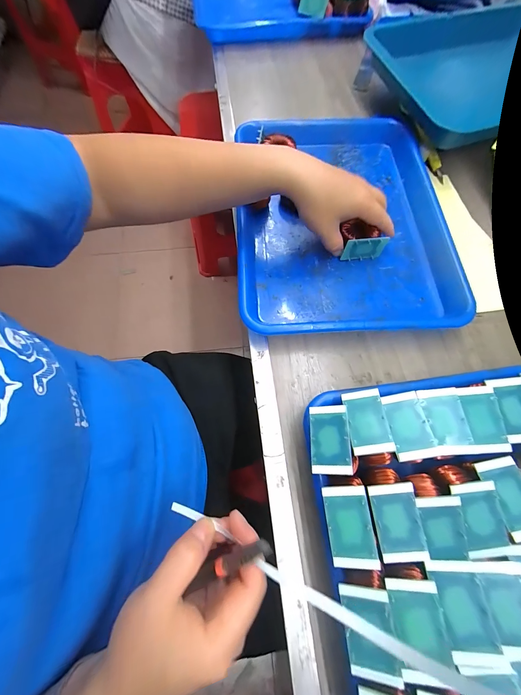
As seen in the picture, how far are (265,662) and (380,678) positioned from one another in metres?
0.904

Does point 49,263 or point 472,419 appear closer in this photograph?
point 472,419

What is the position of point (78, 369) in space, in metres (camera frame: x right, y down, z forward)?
(-0.181, 0.021, 0.270)

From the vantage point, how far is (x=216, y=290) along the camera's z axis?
120.5cm

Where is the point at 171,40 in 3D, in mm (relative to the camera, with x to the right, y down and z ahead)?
(-284, -977, 863)

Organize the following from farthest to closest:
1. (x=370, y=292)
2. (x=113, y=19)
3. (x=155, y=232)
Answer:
(x=155, y=232) > (x=113, y=19) > (x=370, y=292)

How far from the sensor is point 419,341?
299 mm

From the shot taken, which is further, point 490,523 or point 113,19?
point 113,19

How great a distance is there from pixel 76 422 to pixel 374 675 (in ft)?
0.826

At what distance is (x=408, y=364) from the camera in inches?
11.42

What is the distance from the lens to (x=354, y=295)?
317mm

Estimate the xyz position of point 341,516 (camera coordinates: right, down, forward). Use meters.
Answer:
(0.057, 0.119, 0.192)

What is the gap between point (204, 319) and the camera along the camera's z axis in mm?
1252

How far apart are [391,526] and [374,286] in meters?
0.241

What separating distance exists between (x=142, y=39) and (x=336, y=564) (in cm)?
136.8

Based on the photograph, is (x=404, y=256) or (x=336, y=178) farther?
(x=404, y=256)

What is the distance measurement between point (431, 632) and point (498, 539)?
7.6 centimetres

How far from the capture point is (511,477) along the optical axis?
202 millimetres

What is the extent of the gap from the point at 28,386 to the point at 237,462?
245 mm

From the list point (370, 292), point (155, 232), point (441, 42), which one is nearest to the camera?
point (370, 292)

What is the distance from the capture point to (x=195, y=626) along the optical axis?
153mm

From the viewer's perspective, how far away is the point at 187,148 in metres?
0.245

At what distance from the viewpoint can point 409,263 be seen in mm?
332
